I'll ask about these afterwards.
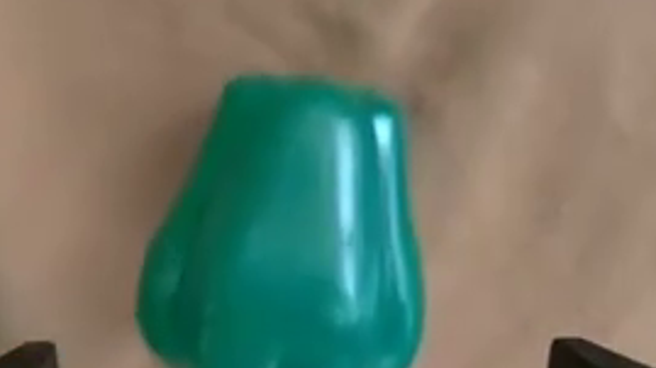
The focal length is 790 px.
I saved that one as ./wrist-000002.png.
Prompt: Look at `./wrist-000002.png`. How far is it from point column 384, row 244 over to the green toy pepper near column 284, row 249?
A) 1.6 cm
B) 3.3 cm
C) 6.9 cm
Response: A) 1.6 cm

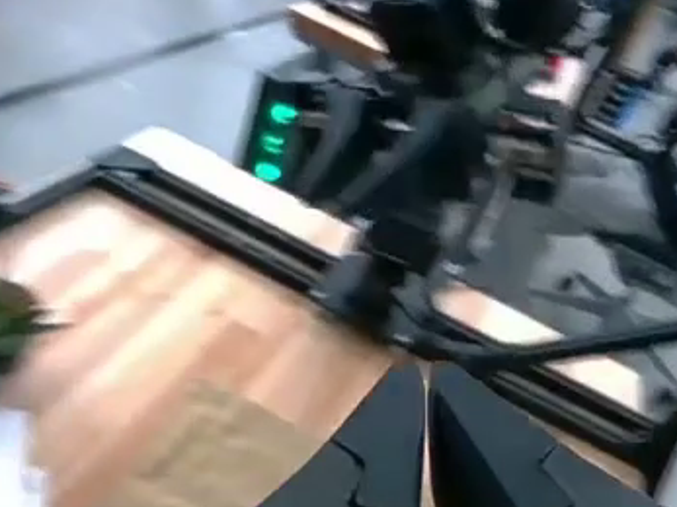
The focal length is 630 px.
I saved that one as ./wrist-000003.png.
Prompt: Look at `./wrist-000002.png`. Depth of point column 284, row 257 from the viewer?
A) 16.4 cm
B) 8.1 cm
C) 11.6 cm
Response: C) 11.6 cm

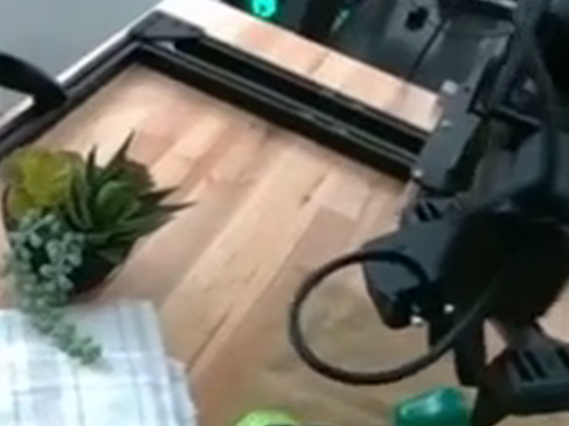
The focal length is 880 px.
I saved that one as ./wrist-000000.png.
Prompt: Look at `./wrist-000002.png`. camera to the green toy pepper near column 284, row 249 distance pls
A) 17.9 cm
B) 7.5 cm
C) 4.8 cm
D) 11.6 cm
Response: D) 11.6 cm

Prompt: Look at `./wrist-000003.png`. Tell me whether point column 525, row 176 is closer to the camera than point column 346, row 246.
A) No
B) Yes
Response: B) Yes

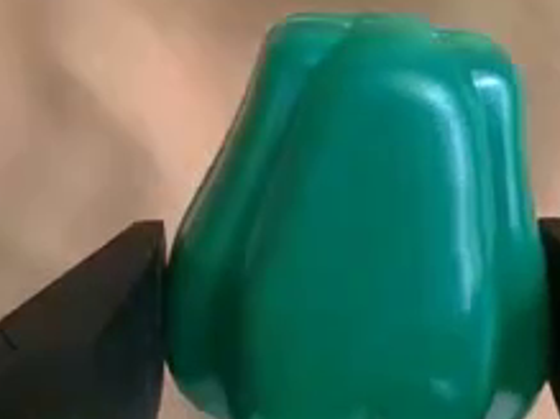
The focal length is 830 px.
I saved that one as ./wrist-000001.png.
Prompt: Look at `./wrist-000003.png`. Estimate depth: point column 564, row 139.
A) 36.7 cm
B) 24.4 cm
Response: A) 36.7 cm

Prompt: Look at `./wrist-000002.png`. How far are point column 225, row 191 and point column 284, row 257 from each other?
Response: 1.4 cm

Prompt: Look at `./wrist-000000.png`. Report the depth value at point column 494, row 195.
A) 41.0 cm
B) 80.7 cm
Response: A) 41.0 cm

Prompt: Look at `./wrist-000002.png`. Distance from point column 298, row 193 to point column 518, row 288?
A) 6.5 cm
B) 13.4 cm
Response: A) 6.5 cm

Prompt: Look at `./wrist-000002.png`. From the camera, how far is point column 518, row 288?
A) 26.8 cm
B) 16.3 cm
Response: B) 16.3 cm

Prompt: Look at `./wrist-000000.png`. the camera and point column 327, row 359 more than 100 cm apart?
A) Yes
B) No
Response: B) No

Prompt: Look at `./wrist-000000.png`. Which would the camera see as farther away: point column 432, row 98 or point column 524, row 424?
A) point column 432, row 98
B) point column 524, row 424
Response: A) point column 432, row 98

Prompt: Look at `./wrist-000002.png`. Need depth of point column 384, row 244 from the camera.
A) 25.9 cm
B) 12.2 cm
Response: B) 12.2 cm

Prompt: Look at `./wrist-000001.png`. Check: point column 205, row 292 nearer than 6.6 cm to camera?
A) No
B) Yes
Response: A) No

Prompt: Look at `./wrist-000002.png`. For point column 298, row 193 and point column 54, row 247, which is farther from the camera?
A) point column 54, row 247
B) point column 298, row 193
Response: A) point column 54, row 247

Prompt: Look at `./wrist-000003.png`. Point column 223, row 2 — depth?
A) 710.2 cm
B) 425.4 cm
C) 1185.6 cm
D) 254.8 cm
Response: B) 425.4 cm

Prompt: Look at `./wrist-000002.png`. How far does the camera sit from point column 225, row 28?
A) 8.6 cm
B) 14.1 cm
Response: B) 14.1 cm

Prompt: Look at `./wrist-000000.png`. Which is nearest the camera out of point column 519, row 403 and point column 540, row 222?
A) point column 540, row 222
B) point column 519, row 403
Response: A) point column 540, row 222

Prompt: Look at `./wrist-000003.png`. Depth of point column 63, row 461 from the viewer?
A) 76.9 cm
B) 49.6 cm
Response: B) 49.6 cm

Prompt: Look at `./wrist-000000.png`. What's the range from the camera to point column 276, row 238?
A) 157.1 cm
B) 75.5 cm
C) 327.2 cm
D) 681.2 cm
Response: B) 75.5 cm

